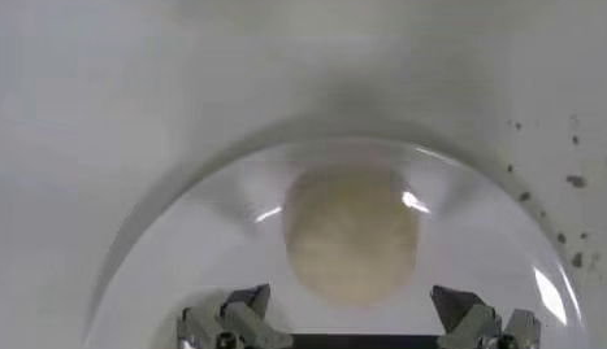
How far is the baozi at (350, 234) from where the picture was taken? Answer: 0.269 m
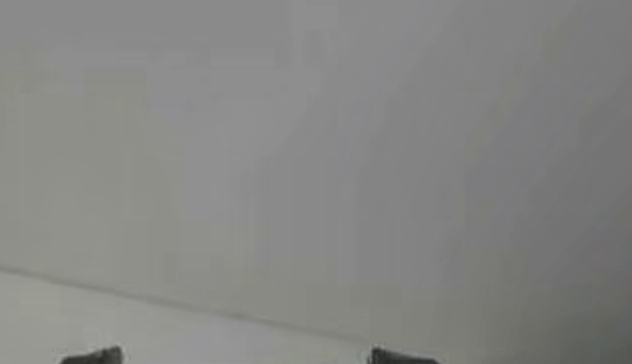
How far is the surface at (338, 20) from where the picture was taken? Answer: 0.573 m
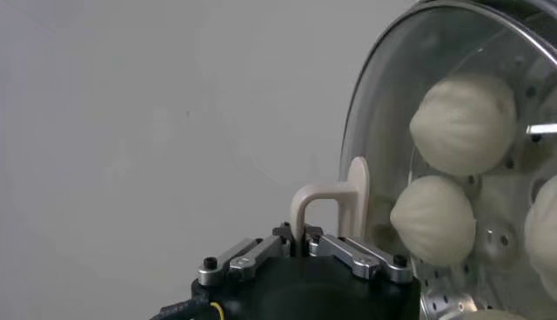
How far is the surface at (115, 163) from where the picture was taken? Answer: 0.487 m
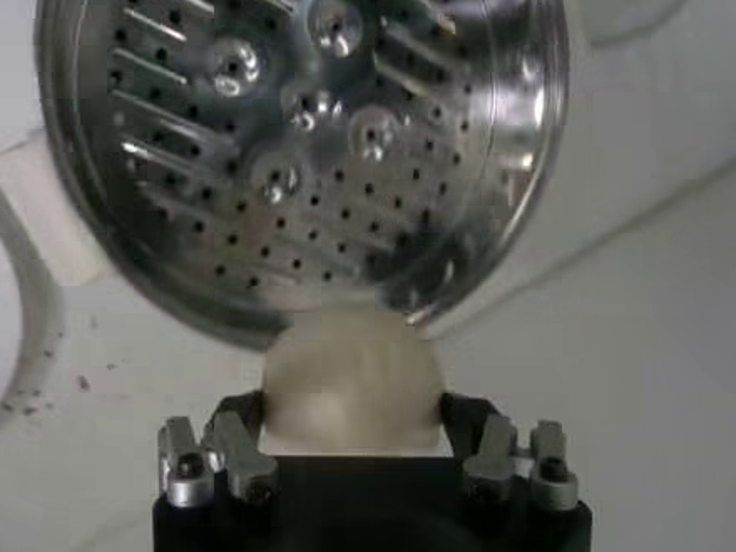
How far is the surface at (684, 67) from where the picture was taken? Answer: 0.610 m
